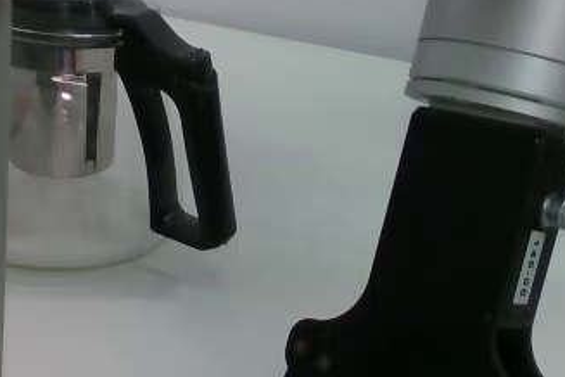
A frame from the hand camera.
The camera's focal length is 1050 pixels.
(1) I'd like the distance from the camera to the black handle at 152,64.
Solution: The camera is 460 millimeters from the black handle at 152,64.
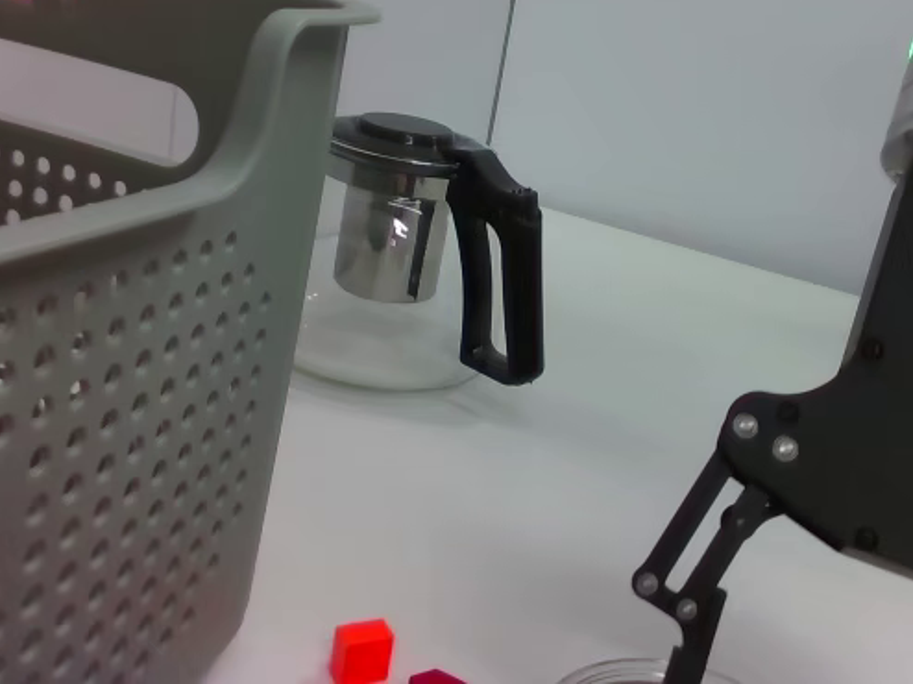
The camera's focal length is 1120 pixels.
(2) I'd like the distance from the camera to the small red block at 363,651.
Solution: The camera is 337 millimeters from the small red block at 363,651.
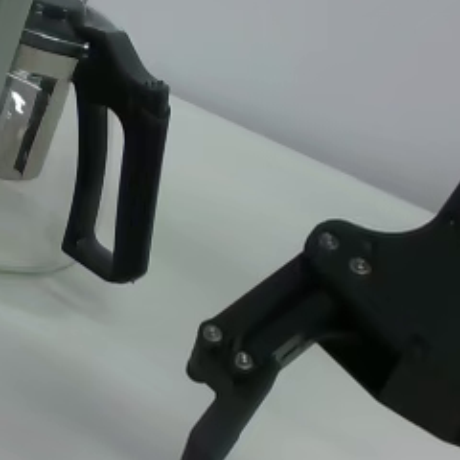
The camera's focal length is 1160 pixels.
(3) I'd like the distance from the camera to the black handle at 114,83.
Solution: The camera is 497 millimeters from the black handle at 114,83.
